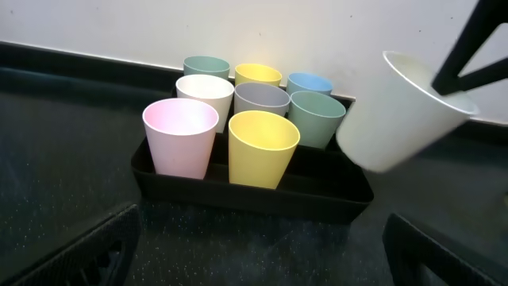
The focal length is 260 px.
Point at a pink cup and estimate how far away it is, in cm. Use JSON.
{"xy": [182, 136], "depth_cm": 24.9}
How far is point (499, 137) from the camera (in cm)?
56.1
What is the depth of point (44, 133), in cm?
35.2
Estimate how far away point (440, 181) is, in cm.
41.4
